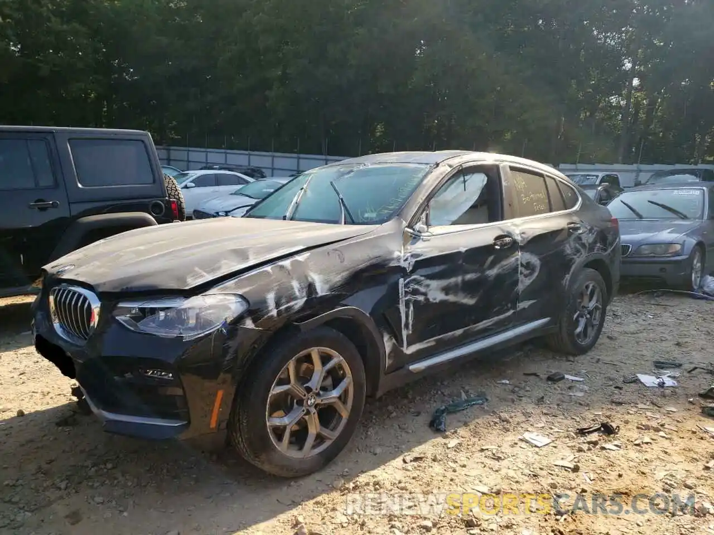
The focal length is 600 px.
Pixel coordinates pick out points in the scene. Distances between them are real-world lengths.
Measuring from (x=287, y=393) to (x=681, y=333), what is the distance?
460cm

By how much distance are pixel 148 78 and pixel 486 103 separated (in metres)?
23.9

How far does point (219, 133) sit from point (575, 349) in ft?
127

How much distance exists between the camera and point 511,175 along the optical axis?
14.7ft

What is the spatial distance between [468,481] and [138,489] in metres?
1.70

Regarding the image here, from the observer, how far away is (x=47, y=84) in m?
34.3

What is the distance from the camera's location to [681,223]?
8.16 metres

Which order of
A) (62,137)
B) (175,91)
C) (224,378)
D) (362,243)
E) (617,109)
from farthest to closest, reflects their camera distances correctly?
1. (175,91)
2. (617,109)
3. (62,137)
4. (362,243)
5. (224,378)

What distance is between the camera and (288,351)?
2.90 m

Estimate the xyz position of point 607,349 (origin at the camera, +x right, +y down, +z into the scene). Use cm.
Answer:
(227, 74, 541)

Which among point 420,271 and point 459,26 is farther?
point 459,26

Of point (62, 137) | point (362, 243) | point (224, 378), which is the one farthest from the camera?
point (62, 137)

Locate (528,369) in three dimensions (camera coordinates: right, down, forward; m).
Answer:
(1.38, 0.82, 4.81)

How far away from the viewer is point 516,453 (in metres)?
3.42

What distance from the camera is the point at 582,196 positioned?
17.3ft

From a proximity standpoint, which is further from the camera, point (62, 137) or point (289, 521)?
point (62, 137)

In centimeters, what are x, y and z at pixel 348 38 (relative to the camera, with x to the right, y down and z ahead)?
(-42, -1184, 3094)

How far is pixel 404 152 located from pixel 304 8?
1207 inches

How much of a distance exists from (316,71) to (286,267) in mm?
30800

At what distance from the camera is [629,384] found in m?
4.53

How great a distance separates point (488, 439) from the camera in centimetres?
358

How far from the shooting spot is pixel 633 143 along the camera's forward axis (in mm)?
33156

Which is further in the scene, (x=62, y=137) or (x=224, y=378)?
(x=62, y=137)
